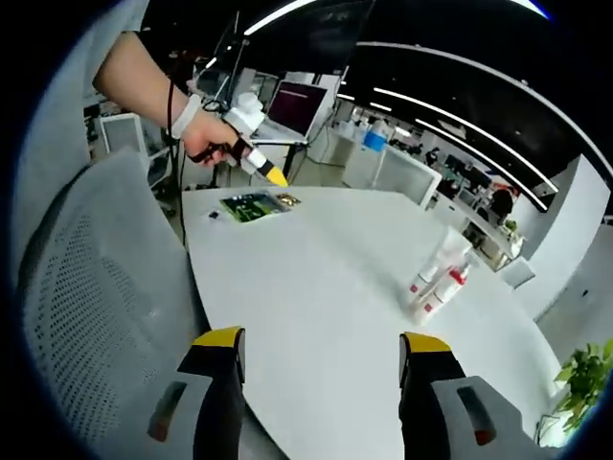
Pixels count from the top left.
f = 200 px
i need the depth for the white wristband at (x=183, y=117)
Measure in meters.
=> 0.200
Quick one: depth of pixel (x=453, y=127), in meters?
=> 4.046
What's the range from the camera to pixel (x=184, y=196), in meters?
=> 0.424
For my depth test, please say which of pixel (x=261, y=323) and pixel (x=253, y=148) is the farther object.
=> pixel (x=253, y=148)
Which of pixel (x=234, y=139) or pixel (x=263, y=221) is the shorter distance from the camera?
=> pixel (x=234, y=139)
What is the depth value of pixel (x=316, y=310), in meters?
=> 0.311
